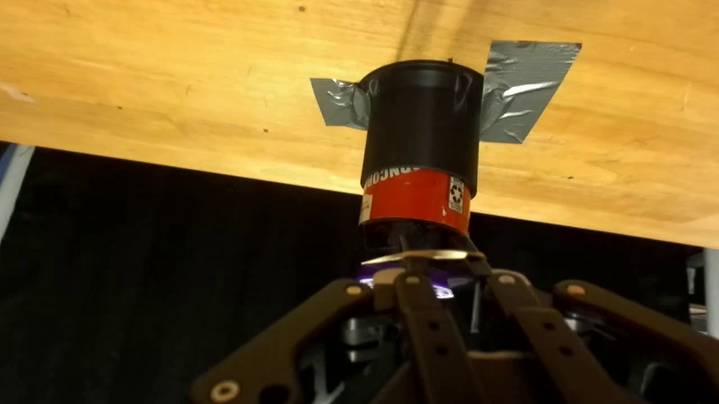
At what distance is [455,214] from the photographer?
25.8 centimetres

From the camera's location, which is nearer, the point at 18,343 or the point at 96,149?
the point at 96,149

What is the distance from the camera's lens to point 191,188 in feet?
2.376

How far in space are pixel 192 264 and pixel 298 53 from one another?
1.707 feet

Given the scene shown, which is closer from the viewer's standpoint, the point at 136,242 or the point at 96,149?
the point at 96,149

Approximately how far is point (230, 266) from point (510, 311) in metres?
0.643

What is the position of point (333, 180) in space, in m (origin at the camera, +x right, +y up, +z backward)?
(-0.033, 0.027, -0.489)

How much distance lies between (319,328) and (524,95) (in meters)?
0.245

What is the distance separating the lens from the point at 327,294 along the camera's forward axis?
117 mm

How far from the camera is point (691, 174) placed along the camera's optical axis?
0.368 meters

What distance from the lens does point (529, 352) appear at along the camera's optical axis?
94mm

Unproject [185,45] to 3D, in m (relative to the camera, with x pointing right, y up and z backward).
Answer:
(-0.121, 0.108, -0.281)

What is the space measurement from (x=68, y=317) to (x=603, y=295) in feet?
2.546

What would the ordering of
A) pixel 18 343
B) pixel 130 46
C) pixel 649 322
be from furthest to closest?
pixel 18 343, pixel 130 46, pixel 649 322

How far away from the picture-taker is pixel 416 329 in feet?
0.311

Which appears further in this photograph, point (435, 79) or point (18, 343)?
point (18, 343)

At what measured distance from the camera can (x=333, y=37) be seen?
25.4 cm

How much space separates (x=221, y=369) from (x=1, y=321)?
30.91 inches

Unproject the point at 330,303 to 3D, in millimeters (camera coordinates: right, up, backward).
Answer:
(-9, -27, -113)

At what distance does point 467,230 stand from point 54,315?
69.9 centimetres

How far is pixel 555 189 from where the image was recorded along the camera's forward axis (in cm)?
44.4

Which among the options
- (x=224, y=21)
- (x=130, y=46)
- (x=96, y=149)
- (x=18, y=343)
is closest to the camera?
(x=224, y=21)

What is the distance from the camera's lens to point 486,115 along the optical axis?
12.15 inches
